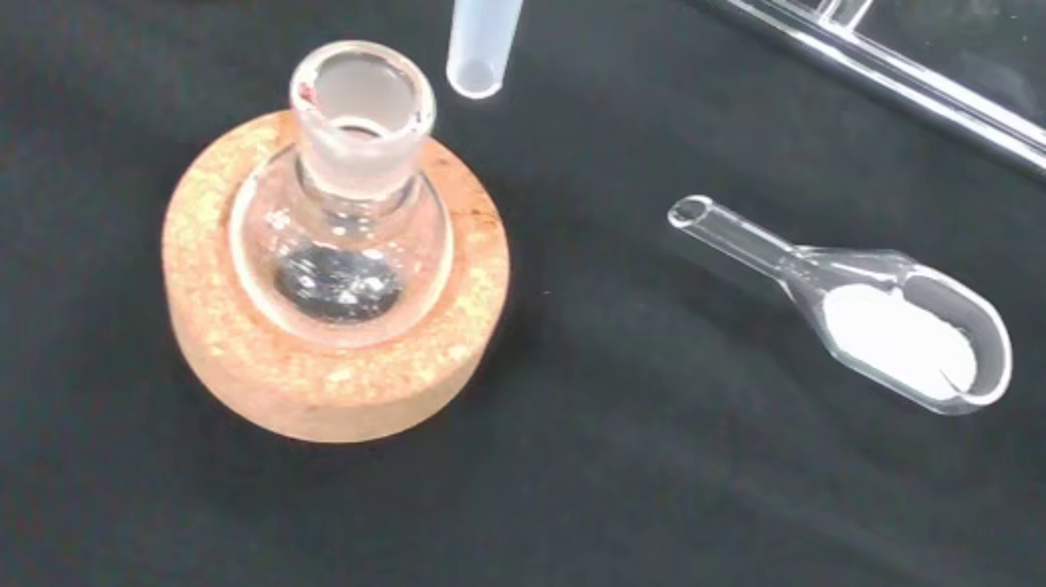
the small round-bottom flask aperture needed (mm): 45
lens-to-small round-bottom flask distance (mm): 268
